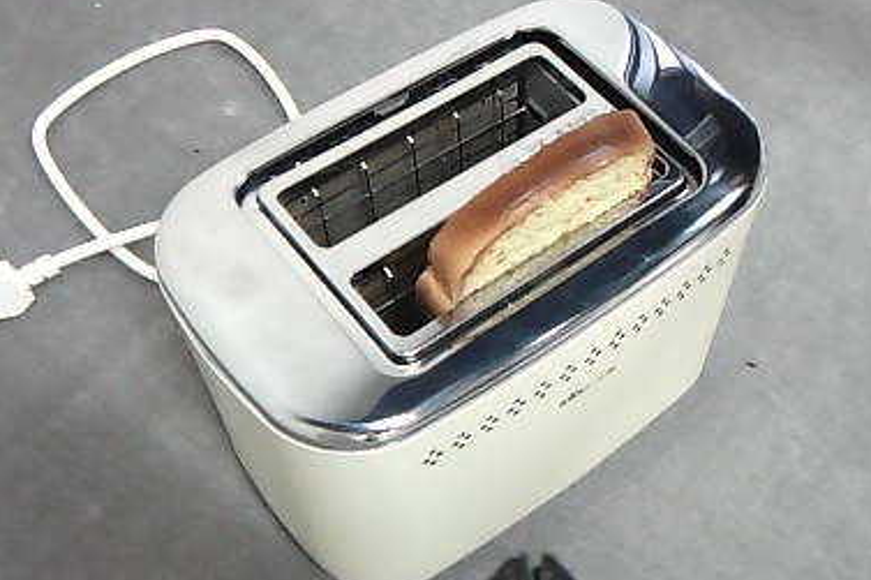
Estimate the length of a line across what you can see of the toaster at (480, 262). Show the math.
Actual size: about 21.2 cm
Edges: (373, 79), (597, 463)
Apparent size = sqrt((597 - 373)^2 + (463 - 79)^2) = 445 px
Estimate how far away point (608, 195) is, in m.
0.406
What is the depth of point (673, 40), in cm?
73.6
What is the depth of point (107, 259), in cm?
62.0
